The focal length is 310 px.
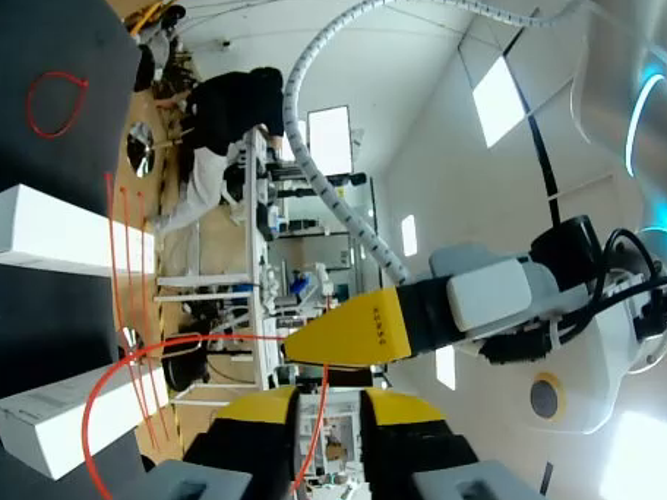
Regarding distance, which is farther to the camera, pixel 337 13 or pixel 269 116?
pixel 337 13

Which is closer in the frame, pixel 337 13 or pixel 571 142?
pixel 571 142

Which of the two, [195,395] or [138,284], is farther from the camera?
[195,395]

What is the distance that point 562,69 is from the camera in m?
1.234

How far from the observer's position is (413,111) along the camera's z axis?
152.23 inches

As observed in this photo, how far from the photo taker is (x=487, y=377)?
2478 millimetres

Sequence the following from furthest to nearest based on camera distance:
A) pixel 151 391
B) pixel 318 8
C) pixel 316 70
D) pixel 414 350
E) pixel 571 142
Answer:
pixel 316 70, pixel 318 8, pixel 571 142, pixel 151 391, pixel 414 350

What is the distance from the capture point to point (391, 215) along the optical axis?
5.918 m

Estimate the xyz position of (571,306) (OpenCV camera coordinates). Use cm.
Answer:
(9.8, 2.2, 9.7)

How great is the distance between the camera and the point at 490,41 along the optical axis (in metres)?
1.894

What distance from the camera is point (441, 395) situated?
3613 mm

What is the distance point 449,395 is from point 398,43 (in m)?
3.987

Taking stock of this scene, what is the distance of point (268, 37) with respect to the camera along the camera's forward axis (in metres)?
2.243

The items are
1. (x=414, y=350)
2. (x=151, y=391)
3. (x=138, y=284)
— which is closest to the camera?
(x=414, y=350)

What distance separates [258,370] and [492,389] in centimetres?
211.9

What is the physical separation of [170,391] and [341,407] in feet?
10.645

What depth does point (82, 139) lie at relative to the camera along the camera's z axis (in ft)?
1.162

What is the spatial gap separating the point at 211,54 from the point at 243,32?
42.1cm

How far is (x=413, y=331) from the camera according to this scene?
0.108m

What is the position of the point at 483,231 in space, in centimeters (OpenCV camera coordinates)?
(137.8, -17.3, 260.2)

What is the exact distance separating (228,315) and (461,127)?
10.061 ft

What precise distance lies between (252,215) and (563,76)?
2189mm

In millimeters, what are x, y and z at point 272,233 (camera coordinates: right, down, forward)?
(-412, -115, 2069)
